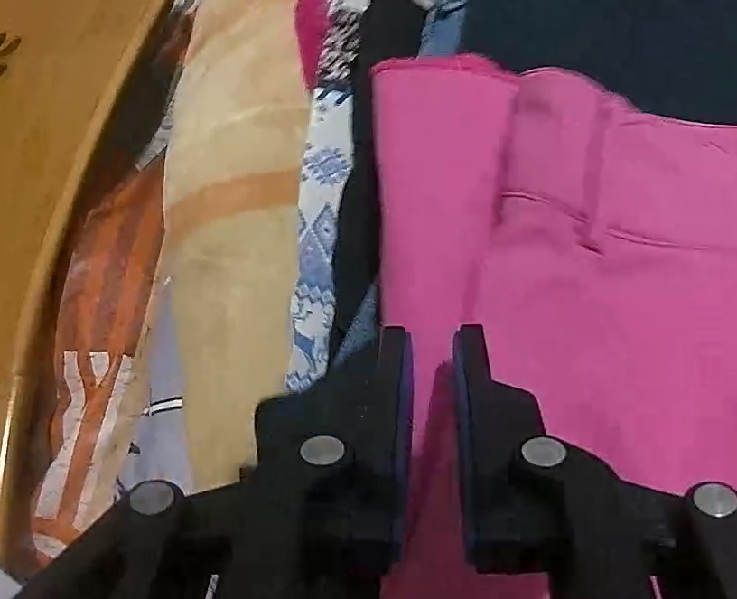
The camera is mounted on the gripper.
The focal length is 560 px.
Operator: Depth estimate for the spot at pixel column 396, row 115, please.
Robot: 6.7 inches.
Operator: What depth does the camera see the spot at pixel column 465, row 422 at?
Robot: 3.7 inches.
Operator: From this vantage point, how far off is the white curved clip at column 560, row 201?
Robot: Not visible.
